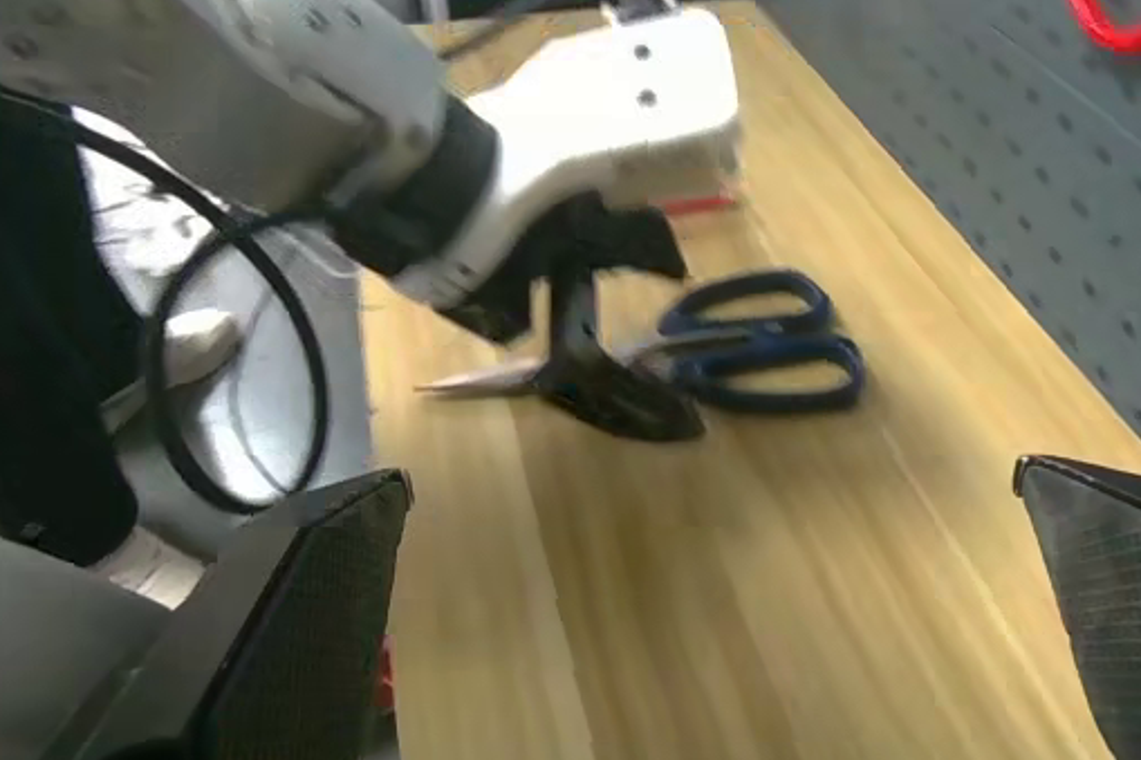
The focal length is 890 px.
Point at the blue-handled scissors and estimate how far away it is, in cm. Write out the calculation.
Location: (700, 350)
Edge pixels: (639, 341), (852, 341)
Size in pixels = 852 - 639 = 213 px
Physical size ~ 9.3 cm
Depth = focal length * physical size / size in pixels = 890 * 9.3 / 213 = 38.9 cm
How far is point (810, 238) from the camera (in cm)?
43.3
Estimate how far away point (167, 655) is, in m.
0.067
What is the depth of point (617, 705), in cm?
27.1
